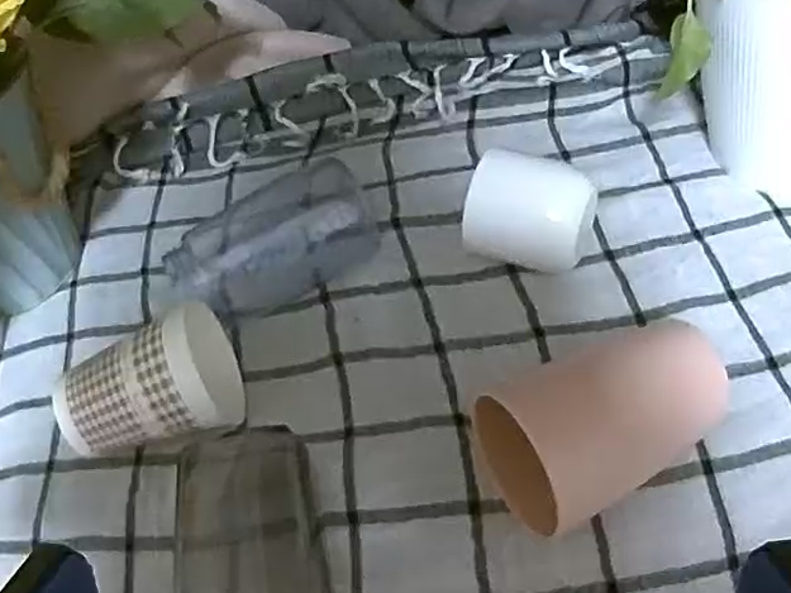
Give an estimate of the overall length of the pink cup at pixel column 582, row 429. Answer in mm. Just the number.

123

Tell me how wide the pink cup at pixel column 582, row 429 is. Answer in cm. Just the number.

6.5

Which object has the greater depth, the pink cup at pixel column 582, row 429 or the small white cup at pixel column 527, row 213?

small white cup

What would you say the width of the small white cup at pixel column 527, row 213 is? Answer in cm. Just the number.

7.2

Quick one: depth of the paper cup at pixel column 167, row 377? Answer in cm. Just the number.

38.3

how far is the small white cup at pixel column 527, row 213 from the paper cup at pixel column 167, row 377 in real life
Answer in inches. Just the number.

8.5

